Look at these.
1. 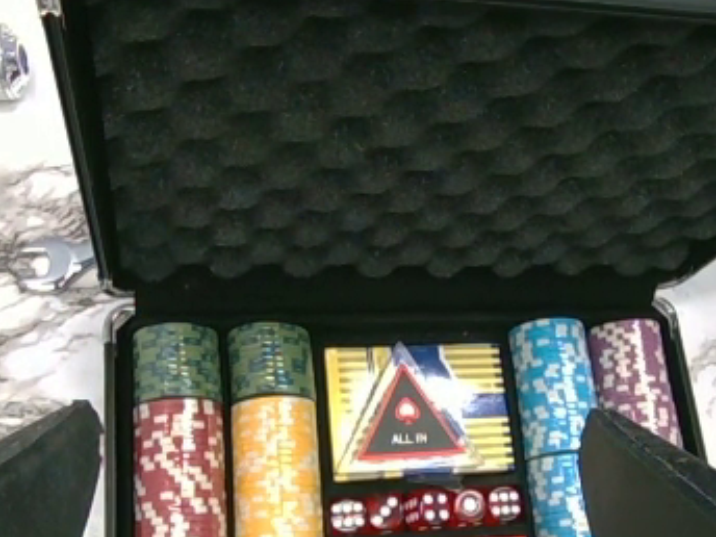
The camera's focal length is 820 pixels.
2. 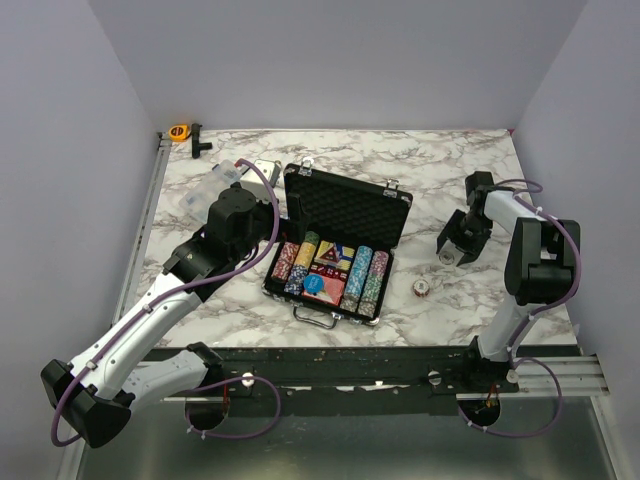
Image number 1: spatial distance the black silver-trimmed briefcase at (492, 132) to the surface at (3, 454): 22.3 centimetres.
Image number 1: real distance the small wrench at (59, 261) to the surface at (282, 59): 21.6 centimetres.
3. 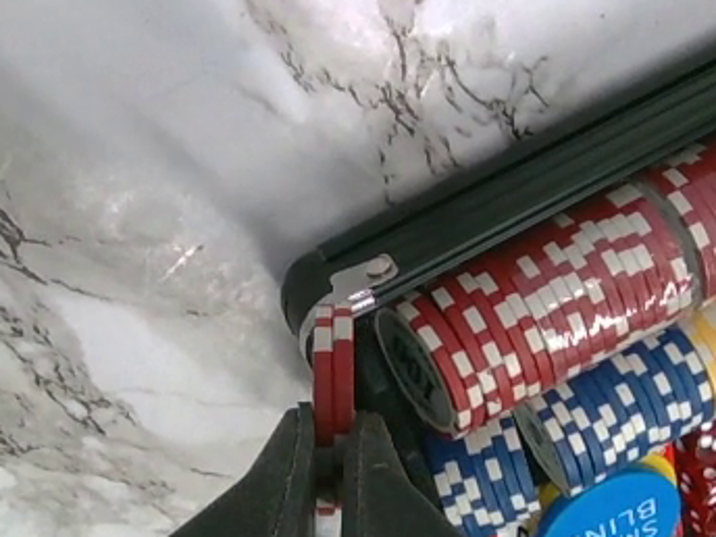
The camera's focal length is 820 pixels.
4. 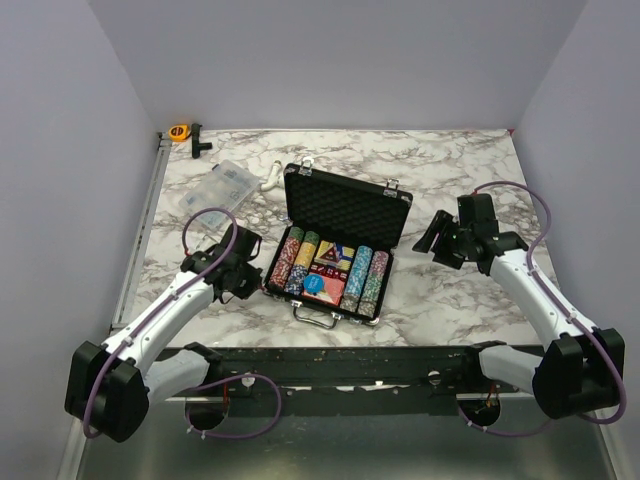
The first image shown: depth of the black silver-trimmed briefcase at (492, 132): 30.0 centimetres.
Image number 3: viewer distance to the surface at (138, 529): 23.2 centimetres.
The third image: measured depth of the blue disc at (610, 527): 23.9 centimetres.
